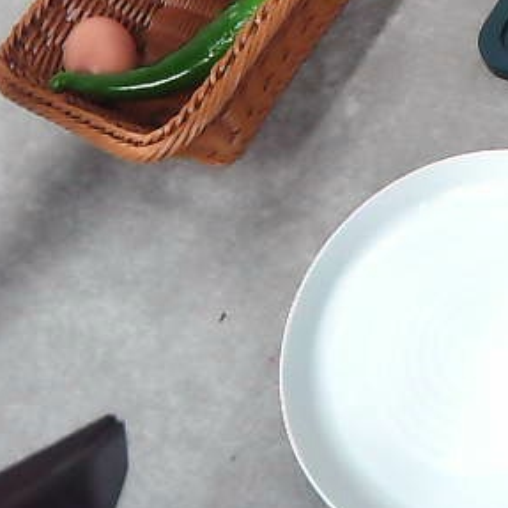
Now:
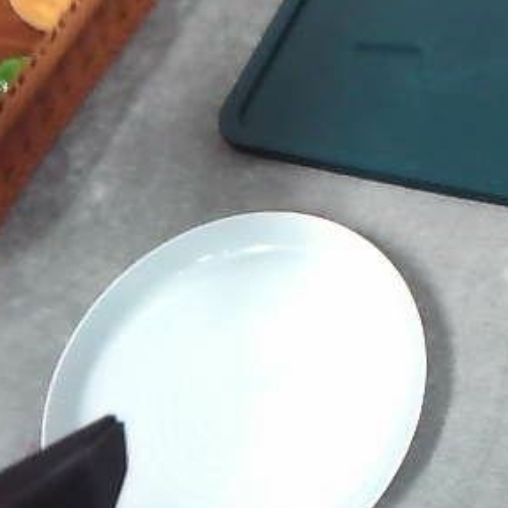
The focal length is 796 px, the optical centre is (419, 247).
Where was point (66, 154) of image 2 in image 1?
[322, 65]
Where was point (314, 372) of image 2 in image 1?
out of view
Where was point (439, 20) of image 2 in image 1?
out of view
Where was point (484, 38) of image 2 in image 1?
out of view
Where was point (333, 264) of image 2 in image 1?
out of view
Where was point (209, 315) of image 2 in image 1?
[450, 255]
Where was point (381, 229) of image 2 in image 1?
out of view
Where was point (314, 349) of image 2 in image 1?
out of view
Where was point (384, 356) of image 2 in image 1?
out of view
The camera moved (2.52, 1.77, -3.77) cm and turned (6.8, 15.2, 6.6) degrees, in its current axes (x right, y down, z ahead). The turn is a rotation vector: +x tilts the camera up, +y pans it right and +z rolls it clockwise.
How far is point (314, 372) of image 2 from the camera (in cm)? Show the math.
Match in image 1: out of view, so can't triangulate
Estimated depth ≈ 38.1 cm
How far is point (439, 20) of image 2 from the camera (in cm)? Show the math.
Match in image 1: out of view, so can't triangulate
Estimated depth ≈ 48.6 cm
